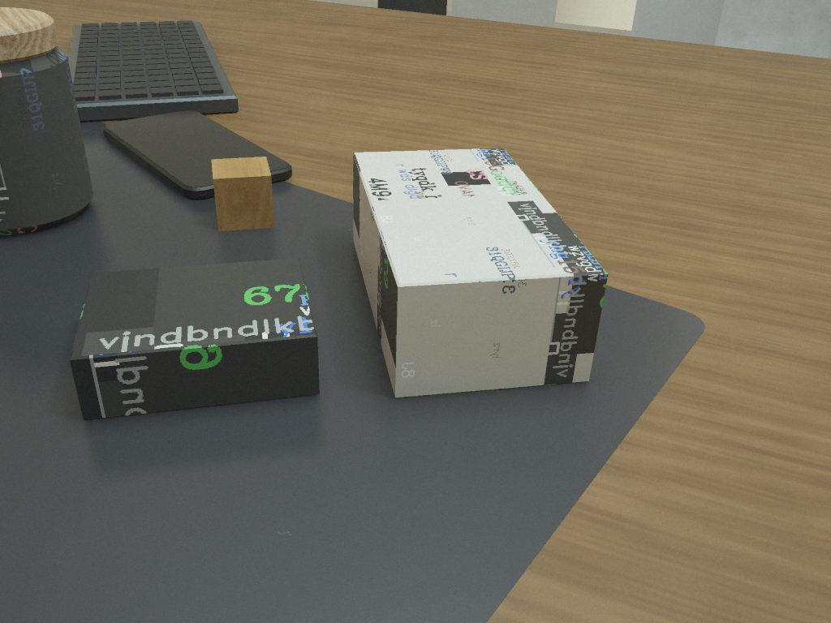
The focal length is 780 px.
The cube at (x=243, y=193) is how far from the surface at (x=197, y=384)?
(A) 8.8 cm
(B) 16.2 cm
B
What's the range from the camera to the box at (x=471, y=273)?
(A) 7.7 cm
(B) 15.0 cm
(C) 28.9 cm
C
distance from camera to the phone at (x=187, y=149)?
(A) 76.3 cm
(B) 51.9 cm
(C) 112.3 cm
B
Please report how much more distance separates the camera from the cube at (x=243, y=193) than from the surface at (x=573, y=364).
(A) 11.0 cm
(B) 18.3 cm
A
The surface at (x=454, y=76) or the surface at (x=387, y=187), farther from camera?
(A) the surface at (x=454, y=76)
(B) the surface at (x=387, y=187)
A
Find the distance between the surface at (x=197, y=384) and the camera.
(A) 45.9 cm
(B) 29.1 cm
B
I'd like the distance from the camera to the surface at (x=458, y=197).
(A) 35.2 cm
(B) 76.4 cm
A
